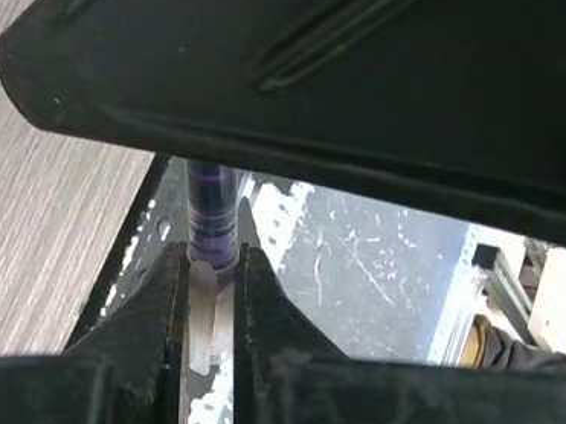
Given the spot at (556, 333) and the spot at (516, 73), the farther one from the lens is the spot at (556, 333).
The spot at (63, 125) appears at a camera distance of 3.0 inches.
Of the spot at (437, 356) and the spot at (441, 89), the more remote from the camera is the spot at (437, 356).
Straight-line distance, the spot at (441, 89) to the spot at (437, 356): 25.9 inches.
